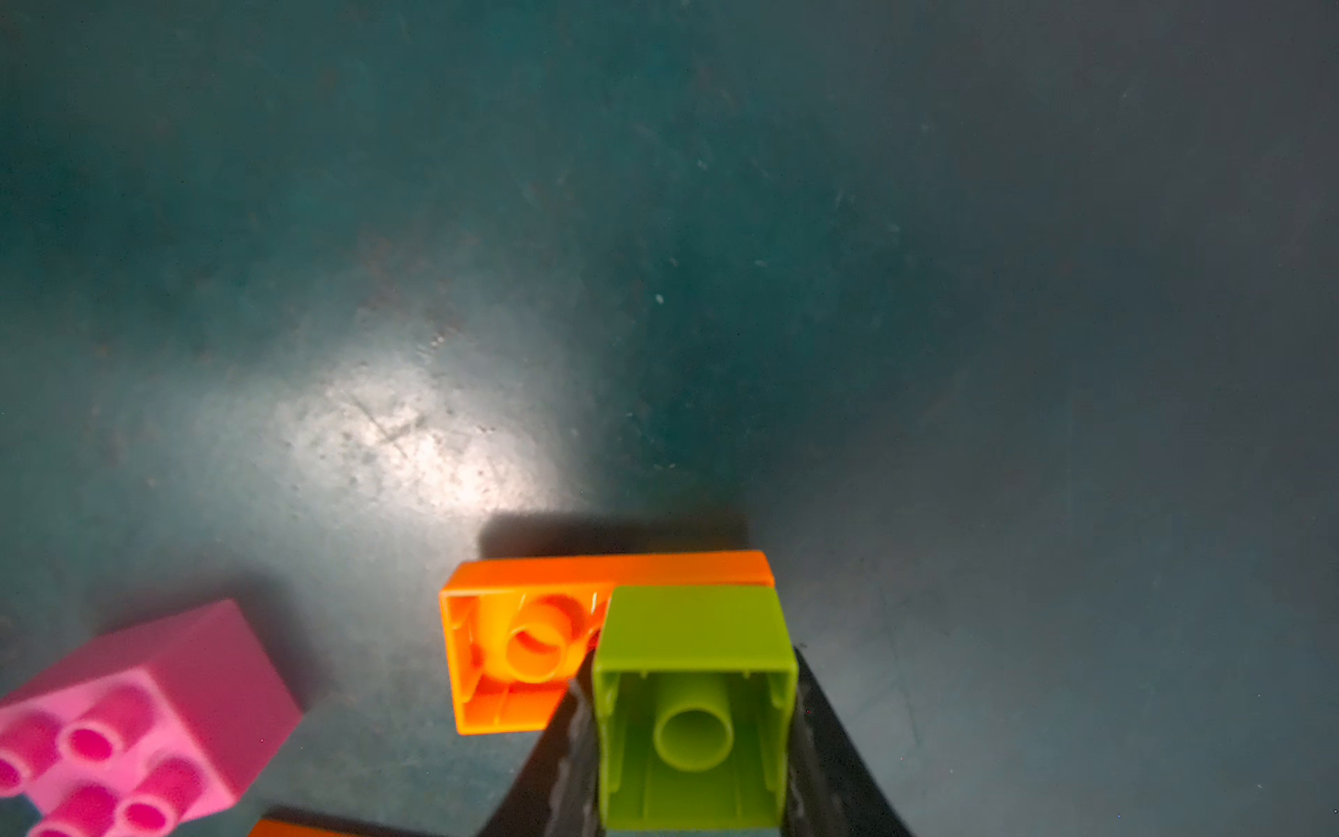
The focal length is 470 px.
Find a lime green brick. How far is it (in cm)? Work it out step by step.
Position in the image: (694, 658)
Edges: (596, 708), (793, 706)
Size in pixels = sqrt((793 - 596)^2 + (708 - 706)^2) = 197 px
True size ≈ 3.2 cm
Distance from the camera = focal length * true size / size in pixels = 470 * 3.2 / 197 = 7.6 cm
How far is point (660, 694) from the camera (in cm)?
8.1
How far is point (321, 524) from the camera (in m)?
0.100
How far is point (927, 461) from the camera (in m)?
0.107
